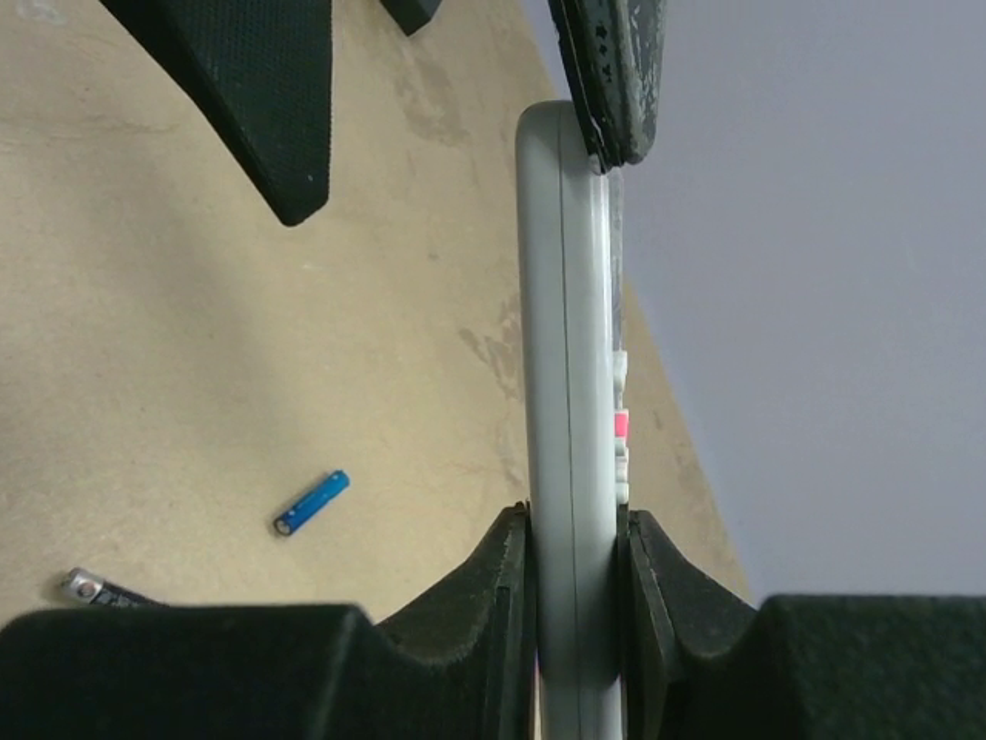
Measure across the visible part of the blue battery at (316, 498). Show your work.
Physical span ≈ 4.2 cm
Edges: (278, 531), (345, 474)
Span in the image = √((345 - 278)² + (531 - 474)²) = 88 px
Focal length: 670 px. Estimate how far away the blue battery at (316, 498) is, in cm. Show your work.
Depth = focal length · physical span / span in the image = 670 · 4.2 / 88 = 32.0 cm
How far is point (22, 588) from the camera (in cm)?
22.0
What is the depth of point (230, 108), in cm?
12.6
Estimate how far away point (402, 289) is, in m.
0.427
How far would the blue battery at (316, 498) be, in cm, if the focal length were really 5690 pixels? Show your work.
Depth = focal length · physical span / span in the image = 5690 · 4.2 / 88 = 271.6 cm
